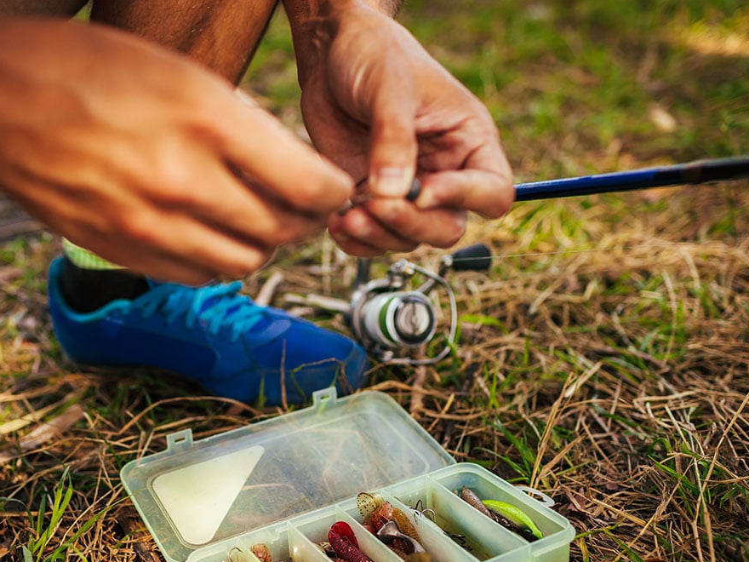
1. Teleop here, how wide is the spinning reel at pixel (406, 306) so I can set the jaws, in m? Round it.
To grasp the spinning reel at pixel (406, 306), the gripper must open about 0.12 metres.
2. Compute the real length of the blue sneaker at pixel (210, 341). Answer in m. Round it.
In the real world, the longest dimension of the blue sneaker at pixel (210, 341) is about 0.24 metres.
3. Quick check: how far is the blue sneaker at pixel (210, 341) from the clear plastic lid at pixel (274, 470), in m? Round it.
A straight line from the blue sneaker at pixel (210, 341) to the clear plastic lid at pixel (274, 470) would be 0.12 metres long.
